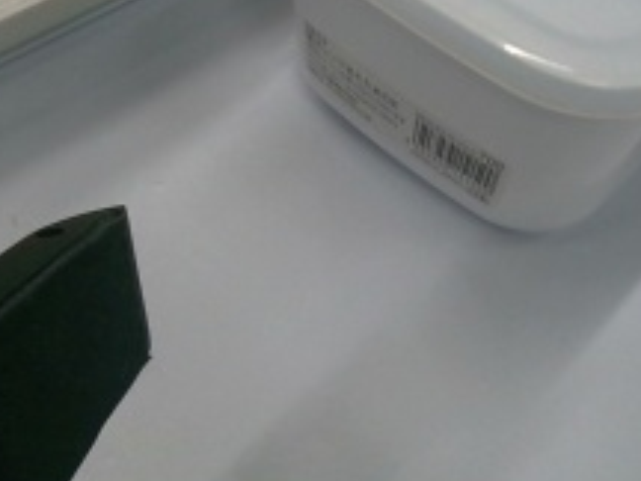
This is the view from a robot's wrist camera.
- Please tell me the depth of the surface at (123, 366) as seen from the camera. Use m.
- 0.095 metres
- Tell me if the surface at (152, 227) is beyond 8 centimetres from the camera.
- Yes
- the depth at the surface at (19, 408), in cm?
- 7.4 centimetres
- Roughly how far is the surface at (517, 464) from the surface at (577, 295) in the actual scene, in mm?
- 50 millimetres
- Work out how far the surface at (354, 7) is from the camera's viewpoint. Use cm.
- 14.9 centimetres
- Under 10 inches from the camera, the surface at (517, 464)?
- Yes
